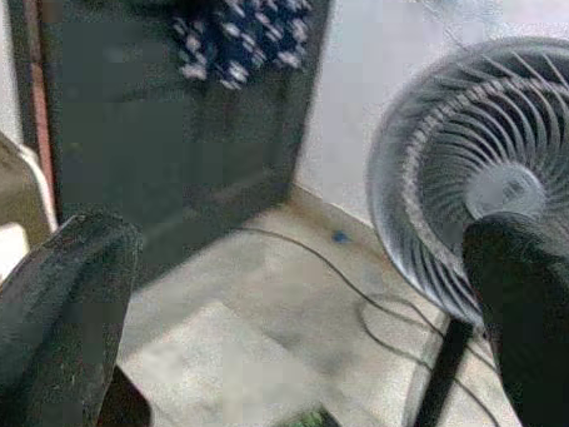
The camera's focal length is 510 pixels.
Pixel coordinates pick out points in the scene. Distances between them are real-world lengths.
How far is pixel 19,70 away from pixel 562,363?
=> Close to 32.6 in.
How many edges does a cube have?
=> Twelve edges.
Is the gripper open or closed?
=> The gripper is open, with its two dark fingers wide apart.
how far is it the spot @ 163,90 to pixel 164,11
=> Roughly 5.7 in in a straight line.
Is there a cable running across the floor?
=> Yes, there is.
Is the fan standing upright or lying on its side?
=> The fan is standing upright.
